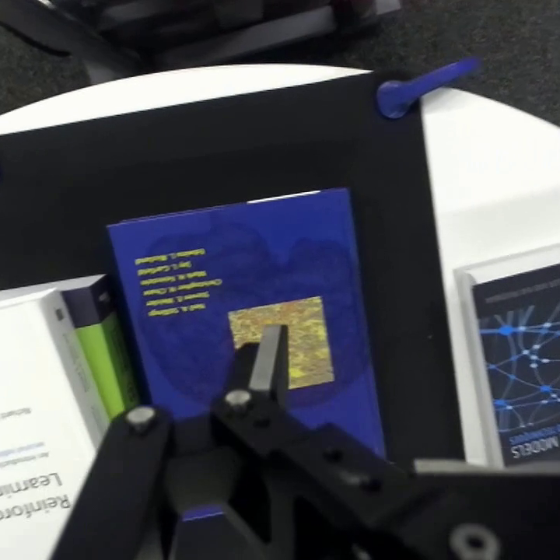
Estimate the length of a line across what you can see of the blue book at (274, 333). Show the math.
Actual size: about 18.3 cm
Opposite edges: (138, 354), (365, 320)
Apparent size = sqrt((365 - 138)^2 + (354 - 320)^2) = 230 px
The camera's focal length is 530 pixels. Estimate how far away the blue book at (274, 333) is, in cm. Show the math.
Depth = focal length * actual size / apparent size = 530 * 18.3 / 230 = 42.2 cm
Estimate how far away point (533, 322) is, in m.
0.440
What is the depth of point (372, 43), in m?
1.109
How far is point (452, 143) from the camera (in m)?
0.445
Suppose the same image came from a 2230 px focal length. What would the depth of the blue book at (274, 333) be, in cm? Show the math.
Depth = focal length * actual size / apparent size = 2230 * 18.3 / 230 = 177.4 cm
